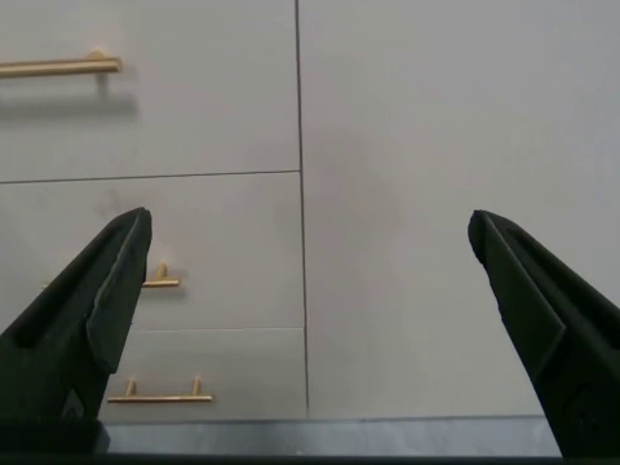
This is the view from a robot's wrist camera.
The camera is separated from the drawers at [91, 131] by 34 centimetres.
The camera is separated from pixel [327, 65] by 31 centimetres.
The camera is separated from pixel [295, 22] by 29 centimetres.
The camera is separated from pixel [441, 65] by 32 centimetres.
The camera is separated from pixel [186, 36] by 29 centimetres.
